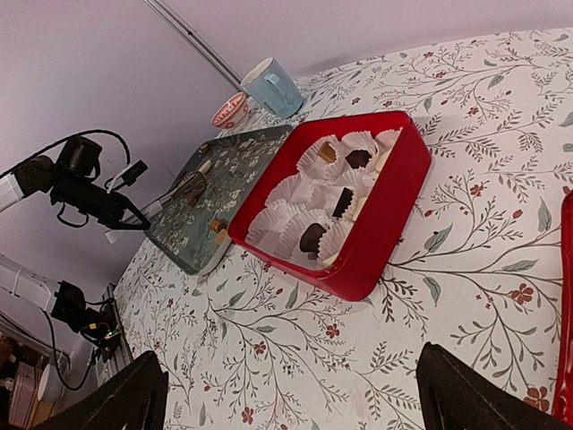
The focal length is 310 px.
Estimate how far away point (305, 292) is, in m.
0.306
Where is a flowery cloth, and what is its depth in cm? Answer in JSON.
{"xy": [260, 349], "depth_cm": 29.7}
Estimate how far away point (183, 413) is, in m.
0.305
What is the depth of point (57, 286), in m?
0.513
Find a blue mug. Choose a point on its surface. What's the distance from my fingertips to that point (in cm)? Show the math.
Where the fingertips would meet: at (292, 369), depth ≈ 9.3 cm
Blue mug: at (267, 82), depth ≈ 50.8 cm
Ahead = object depth − fingertip depth = 50.8 − 9.3 = 41.5 cm
Right of the fingertips ≈ -3.9 cm
Down from the fingertips ≈ -28.4 cm
Total distance = √(ahead² + right² + down²) = √(41.5² + (-3.9)² + (-28.4)²) = 50.4 cm
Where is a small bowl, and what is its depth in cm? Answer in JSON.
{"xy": [234, 111], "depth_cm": 70.1}
